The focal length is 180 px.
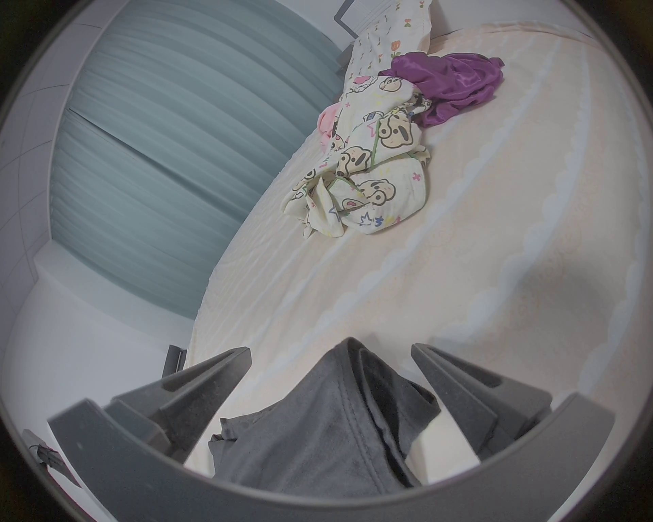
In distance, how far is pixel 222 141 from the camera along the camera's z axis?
1050 mm

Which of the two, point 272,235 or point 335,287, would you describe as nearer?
point 335,287

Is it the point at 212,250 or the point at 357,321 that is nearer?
the point at 357,321

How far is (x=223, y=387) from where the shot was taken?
62 mm

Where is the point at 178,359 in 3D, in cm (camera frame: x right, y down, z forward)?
(-179.9, 118.7, 158.7)

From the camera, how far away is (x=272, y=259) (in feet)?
1.197

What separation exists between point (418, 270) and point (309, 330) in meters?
0.126

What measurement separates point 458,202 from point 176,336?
278.5cm

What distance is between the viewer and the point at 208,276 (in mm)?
1707

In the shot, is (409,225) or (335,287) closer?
(409,225)

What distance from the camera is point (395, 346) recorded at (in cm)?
11.3

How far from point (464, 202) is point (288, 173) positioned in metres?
0.773

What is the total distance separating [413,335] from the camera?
4.27 inches

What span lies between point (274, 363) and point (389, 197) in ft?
0.749

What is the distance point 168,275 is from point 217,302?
1.597m

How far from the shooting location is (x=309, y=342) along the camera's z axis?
6.88 inches

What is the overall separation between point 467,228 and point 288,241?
0.292 m

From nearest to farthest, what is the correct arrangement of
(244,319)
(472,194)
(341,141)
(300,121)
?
1. (472,194)
2. (341,141)
3. (244,319)
4. (300,121)

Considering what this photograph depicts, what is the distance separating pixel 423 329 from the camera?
105 mm

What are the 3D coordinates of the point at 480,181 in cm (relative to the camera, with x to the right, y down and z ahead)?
(13.0, -6.8, 11.0)

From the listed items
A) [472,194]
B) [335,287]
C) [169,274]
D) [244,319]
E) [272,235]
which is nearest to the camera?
[472,194]

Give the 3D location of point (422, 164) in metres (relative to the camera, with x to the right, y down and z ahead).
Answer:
(0.101, -0.100, 0.155)

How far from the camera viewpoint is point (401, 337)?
0.113 meters
